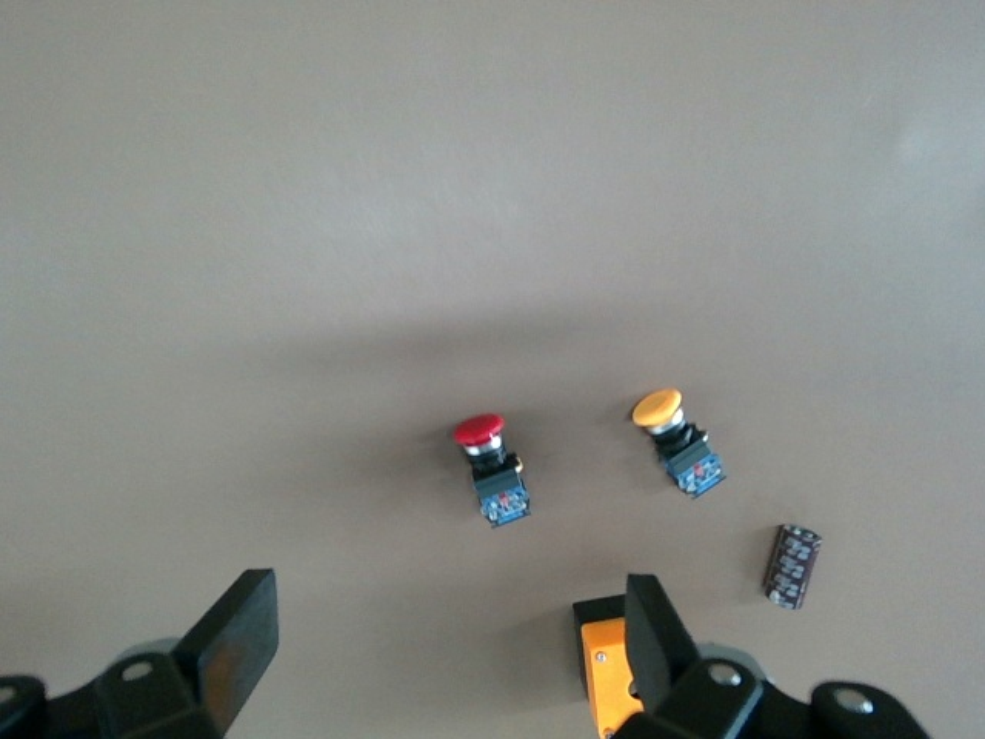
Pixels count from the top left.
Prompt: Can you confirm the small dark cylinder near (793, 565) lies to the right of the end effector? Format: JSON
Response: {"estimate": true}

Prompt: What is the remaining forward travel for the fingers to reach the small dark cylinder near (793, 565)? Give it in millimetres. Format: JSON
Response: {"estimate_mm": 296}

